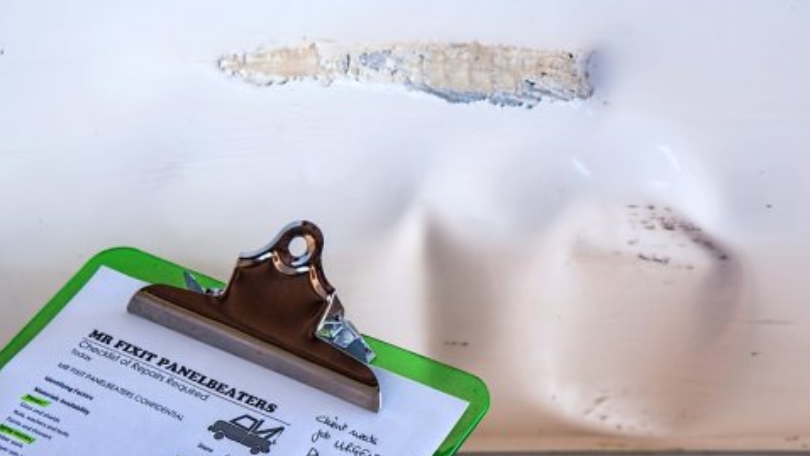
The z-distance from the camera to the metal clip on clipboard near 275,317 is 1036 millimetres.
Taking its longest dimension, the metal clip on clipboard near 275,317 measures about 105 millimetres.
